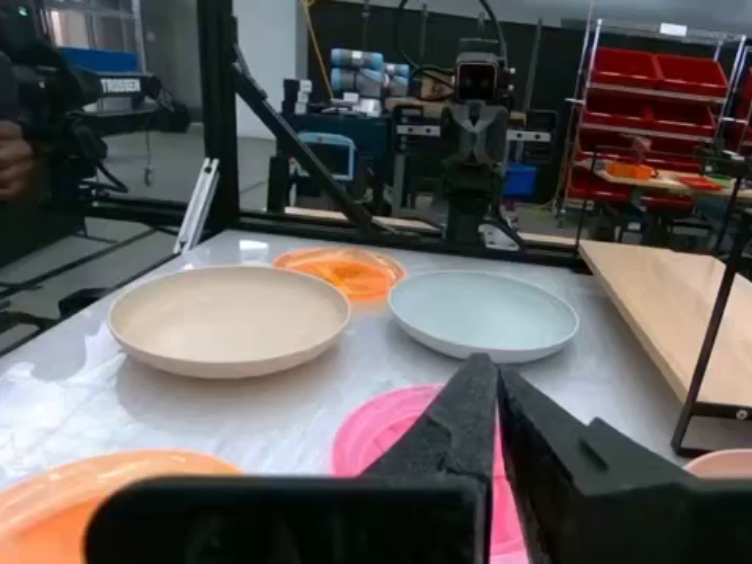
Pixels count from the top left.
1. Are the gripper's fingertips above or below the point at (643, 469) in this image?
The gripper's fingertips appear above the point at (643, 469) in the image.
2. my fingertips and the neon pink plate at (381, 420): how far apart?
The straight-line distance between the gripper tips and the neon pink plate at (381, 420) is 25.8 cm.
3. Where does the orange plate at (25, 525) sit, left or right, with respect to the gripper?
The orange plate at (25, 525) lies to the gripper's left.
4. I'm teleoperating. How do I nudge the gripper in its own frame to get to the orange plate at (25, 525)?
In the end effector's own frame, reaching the orange plate at (25, 525) takes a move of 21.4 cm to the left, 14.3 cm down and 9.5 cm forward.
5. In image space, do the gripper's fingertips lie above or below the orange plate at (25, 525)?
The gripper's fingertips appear above the orange plate at (25, 525) in the shot.
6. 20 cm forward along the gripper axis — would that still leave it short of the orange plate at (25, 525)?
no
